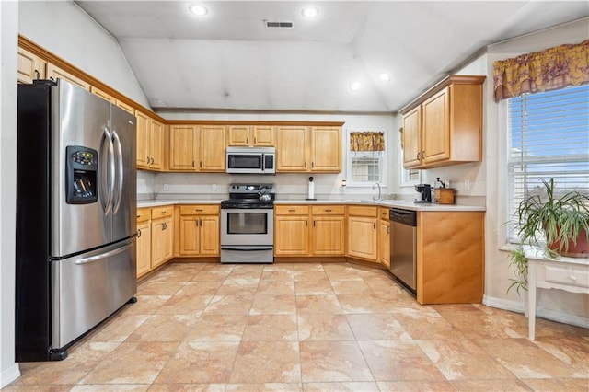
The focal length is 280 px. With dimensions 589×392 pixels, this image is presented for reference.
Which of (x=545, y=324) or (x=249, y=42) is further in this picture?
(x=249, y=42)

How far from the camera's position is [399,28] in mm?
3072

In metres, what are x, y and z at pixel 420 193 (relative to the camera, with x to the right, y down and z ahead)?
(1.70, -0.03, 3.78)

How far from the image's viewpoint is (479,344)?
6.49ft

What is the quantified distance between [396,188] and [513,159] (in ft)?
7.53

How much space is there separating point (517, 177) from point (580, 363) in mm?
1523

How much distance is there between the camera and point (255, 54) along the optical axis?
390 cm

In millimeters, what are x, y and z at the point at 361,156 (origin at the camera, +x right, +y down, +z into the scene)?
(1186, -695, 4961)

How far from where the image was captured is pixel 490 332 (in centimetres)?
215

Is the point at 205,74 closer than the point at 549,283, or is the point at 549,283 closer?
the point at 549,283

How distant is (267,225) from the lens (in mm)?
4180

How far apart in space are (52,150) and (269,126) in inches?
120

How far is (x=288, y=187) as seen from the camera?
4.86 metres

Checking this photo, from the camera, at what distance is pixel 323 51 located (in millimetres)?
3879

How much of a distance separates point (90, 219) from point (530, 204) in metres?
3.35

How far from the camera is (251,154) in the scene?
4.45 meters

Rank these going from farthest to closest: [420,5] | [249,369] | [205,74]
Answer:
[205,74], [420,5], [249,369]

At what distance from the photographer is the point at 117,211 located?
235 centimetres

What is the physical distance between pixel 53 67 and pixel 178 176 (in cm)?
258

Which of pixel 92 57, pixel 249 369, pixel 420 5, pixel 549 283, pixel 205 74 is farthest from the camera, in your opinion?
pixel 205 74

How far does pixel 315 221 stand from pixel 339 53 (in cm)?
242

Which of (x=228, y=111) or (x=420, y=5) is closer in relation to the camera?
(x=420, y=5)

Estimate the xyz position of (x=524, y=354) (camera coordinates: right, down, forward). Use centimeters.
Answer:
(153, 106, 186)
